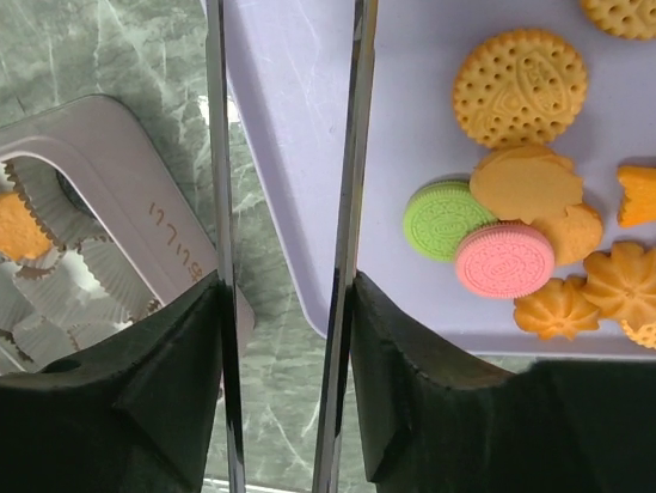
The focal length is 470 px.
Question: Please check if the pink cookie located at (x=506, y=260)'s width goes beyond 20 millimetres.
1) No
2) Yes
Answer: 2

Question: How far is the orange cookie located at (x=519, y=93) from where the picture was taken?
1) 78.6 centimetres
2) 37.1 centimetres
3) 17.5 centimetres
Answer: 3

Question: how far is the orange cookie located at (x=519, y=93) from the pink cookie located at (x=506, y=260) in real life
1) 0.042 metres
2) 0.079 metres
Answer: 2

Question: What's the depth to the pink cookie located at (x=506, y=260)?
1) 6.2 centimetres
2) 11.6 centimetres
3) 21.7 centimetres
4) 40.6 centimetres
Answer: 3

